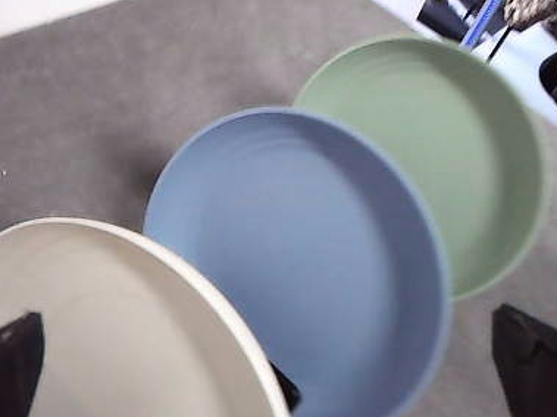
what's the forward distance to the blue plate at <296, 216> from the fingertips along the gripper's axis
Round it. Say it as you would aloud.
twenty-six centimetres
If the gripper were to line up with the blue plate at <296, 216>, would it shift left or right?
right
